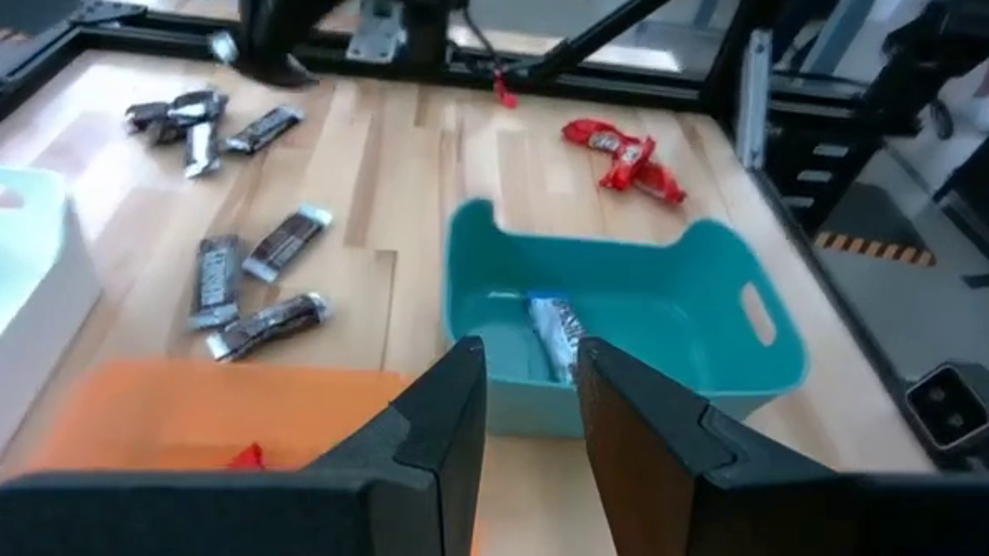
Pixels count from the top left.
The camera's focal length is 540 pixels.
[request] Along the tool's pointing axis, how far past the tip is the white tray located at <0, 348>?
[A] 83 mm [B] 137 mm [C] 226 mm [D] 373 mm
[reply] [B] 137 mm
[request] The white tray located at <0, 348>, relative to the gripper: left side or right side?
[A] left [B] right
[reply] [A] left
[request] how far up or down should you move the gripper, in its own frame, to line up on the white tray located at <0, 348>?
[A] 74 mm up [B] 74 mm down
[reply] [B] 74 mm down
